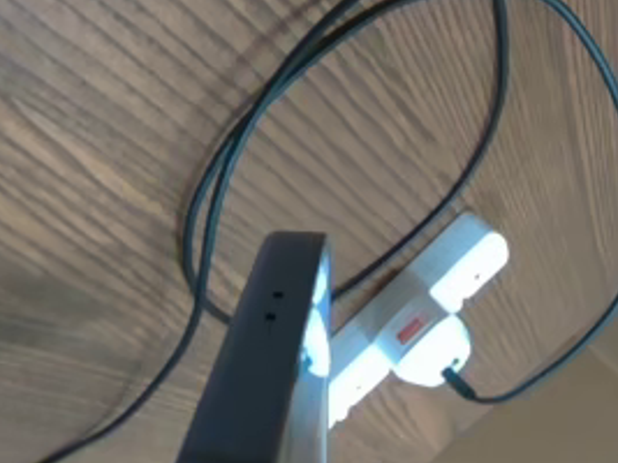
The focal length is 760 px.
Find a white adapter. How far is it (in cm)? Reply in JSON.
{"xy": [406, 339], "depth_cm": 45.2}
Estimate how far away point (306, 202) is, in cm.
38.2
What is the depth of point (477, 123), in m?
0.422
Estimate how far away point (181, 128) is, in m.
0.302
